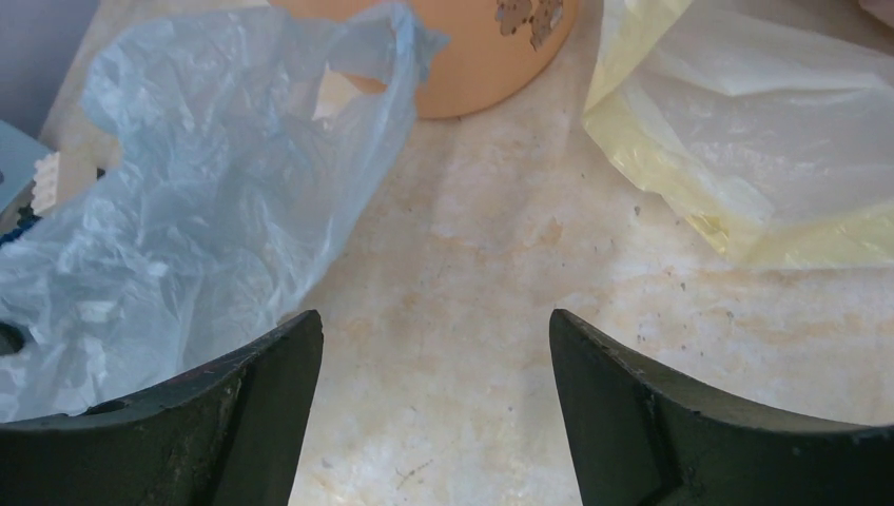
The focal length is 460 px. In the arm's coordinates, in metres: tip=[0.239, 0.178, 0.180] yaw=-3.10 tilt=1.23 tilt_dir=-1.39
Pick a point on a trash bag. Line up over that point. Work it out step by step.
Trash bag: at (166, 268)
Spot straight below the gripper: (531, 367)
Offset right in the image ≈ -0.130 m
Offset up in the image ≈ 0.031 m
Image right, in the arm's axes = (cos(yaw), sin(yaw)) = (cos(-3.10), sin(-3.10)) = (-0.999, -0.042)
Image up, in the arm's axes = (-sin(yaw), cos(yaw)) = (0.042, -0.999)
Move = offset right × image right + offset up × image up = -0.130 × (-0.999, -0.042) + 0.031 × (0.042, -0.999) = (0.131, -0.026) m
New position = tip + move = (0.239, 0.178) + (0.131, -0.026) = (0.370, 0.152) m
Distance to move = √(0.131² + (-0.026)²) = 0.134 m
Already lined up (within 0.02 m)? 0.134 ≥ 0.02, so no
